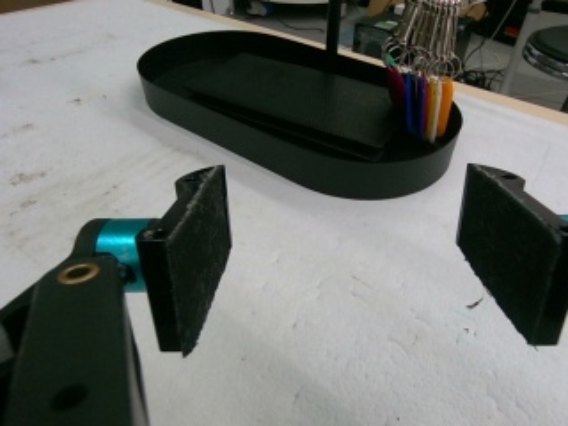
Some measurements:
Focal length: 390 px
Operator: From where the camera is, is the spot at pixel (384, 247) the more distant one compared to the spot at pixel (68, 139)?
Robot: no
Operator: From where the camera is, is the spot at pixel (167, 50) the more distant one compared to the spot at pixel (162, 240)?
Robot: yes
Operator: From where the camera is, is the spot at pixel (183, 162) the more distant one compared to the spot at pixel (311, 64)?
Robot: no
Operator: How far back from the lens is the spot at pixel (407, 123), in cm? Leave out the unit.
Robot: 28.7
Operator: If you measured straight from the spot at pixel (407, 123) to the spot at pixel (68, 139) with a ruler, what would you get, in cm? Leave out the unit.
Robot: 26.2
